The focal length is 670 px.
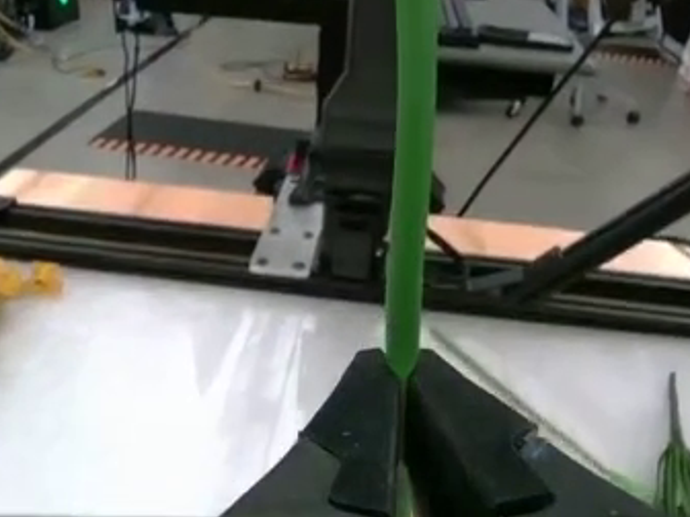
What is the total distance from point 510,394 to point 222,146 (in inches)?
108.15

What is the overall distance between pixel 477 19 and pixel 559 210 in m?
1.675

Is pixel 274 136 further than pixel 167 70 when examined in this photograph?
No

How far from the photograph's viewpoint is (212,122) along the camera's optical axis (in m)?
3.325

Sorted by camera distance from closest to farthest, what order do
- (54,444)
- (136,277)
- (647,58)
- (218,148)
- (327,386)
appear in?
(54,444) < (327,386) < (136,277) < (218,148) < (647,58)

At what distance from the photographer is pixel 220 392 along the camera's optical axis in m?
0.443

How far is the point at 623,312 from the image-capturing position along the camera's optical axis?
21.23 inches

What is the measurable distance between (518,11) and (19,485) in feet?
4.162

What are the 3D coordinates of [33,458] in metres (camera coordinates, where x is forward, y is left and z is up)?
(0.383, 0.183, -0.118)

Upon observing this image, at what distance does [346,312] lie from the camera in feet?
1.751

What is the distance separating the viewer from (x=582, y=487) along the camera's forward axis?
63 mm

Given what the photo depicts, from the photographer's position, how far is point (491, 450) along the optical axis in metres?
0.071

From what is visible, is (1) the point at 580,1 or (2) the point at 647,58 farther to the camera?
(2) the point at 647,58

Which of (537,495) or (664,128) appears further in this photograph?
(664,128)

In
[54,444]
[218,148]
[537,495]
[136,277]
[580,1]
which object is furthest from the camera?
[580,1]

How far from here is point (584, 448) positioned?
42.3cm

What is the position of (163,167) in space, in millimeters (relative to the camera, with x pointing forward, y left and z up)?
(2828, 773, 387)

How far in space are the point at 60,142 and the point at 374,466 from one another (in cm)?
322.9

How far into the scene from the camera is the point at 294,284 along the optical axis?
546 mm

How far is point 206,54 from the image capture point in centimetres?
429.1

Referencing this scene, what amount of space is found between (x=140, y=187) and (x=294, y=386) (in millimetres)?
342

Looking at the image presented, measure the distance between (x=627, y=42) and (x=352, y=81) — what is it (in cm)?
529.3

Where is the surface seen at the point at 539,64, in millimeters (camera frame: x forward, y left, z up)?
(1063, -306, 306)
